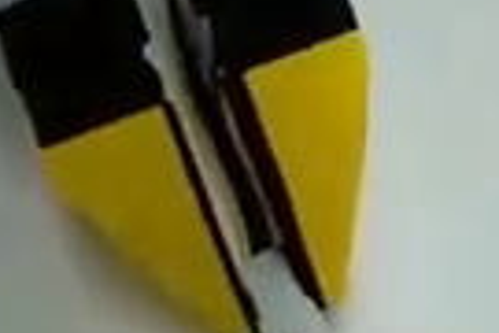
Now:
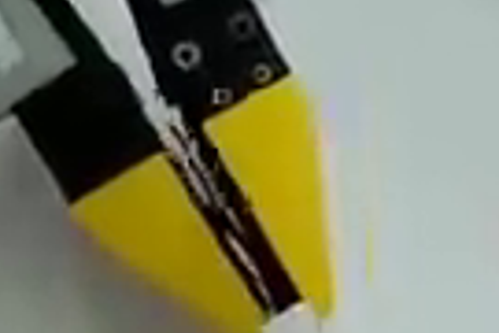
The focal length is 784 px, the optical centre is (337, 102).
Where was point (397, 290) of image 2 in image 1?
out of view
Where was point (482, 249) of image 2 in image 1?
out of view
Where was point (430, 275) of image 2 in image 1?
out of view
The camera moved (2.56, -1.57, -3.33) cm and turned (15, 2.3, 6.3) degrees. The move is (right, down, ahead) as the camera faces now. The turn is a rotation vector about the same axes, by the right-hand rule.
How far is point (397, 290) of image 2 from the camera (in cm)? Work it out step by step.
Same point in image 1: out of view, so can't triangulate
Depth by eye ≈ 21.7 cm
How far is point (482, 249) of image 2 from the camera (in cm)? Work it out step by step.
Same point in image 1: out of view, so can't triangulate
Depth by eye ≈ 22.9 cm
